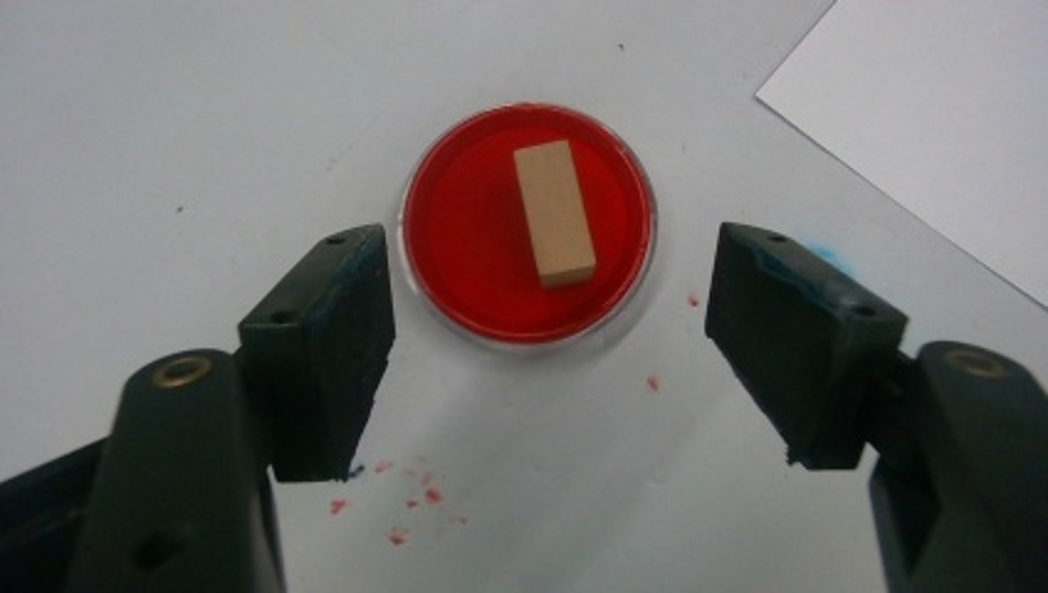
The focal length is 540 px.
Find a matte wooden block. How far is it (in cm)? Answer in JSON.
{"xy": [552, 213], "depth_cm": 13.9}
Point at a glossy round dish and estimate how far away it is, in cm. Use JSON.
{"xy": [470, 248], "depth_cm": 16.5}
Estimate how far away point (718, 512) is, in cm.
16.0
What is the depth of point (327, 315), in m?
0.078
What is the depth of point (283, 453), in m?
0.077
